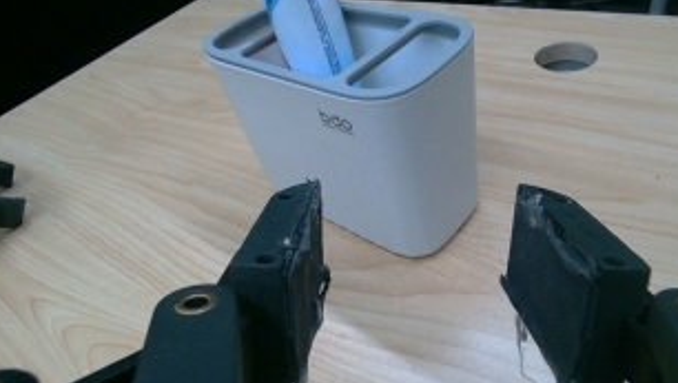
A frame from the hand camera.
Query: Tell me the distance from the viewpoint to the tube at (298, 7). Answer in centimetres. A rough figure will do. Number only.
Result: 25
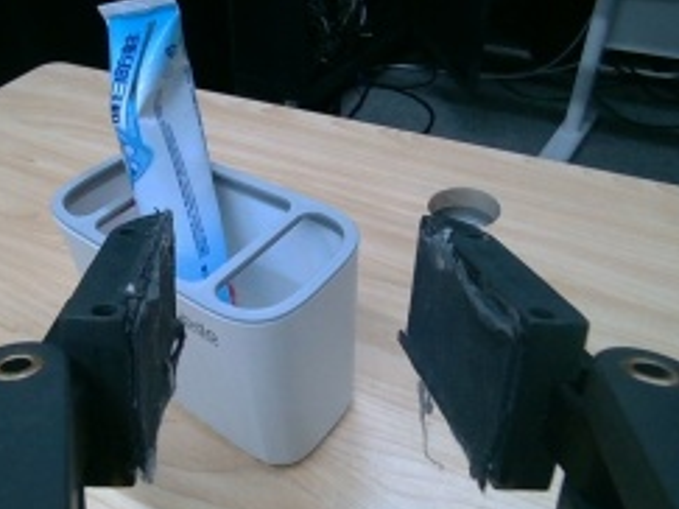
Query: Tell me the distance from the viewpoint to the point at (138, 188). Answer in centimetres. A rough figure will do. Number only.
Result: 27
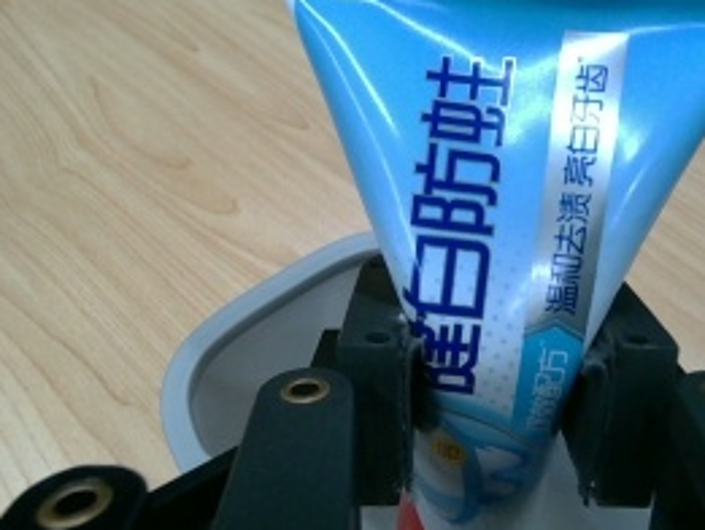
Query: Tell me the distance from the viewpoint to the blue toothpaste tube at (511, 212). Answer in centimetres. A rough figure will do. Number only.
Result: 8
